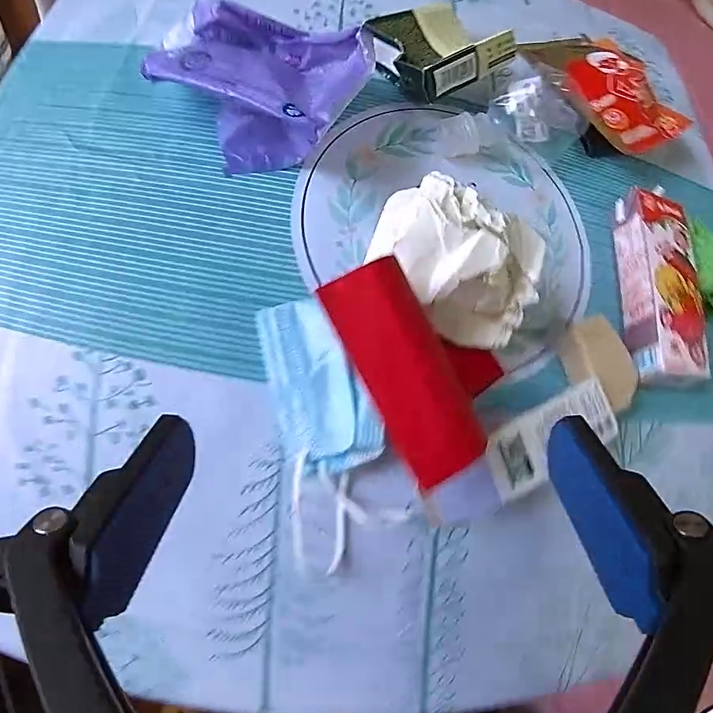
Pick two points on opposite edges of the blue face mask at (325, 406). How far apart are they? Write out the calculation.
True span ≈ 9.2 cm
Endpoints: (297, 301), (344, 472)
Span in pixels = √((344 − 297)² + (472 − 301)²) = 177 px
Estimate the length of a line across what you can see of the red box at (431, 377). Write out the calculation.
True span ≈ 8.8 cm
Endpoints: (373, 261), (473, 462)
Span in pixels = √((473 − 373)² + (462 − 261)²) = 225 px
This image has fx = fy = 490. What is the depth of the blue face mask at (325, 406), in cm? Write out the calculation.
Depth = focal length × true span ÷ span in pixels = 490 × 9.2 ÷ 177 = 25.5 cm
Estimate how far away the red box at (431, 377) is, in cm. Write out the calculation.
Depth = focal length × true span ÷ span in pixels = 490 × 8.8 ÷ 225 = 19.2 cm
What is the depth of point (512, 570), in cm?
23.2
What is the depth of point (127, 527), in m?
0.077
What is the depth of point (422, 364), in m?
0.182
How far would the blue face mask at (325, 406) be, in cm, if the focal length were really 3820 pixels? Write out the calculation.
Depth = focal length × true span ÷ span in pixels = 3820 × 9.2 ÷ 177 = 198.6 cm
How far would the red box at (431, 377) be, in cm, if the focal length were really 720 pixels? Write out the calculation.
Depth = focal length × true span ÷ span in pixels = 720 × 8.8 ÷ 225 = 28.2 cm
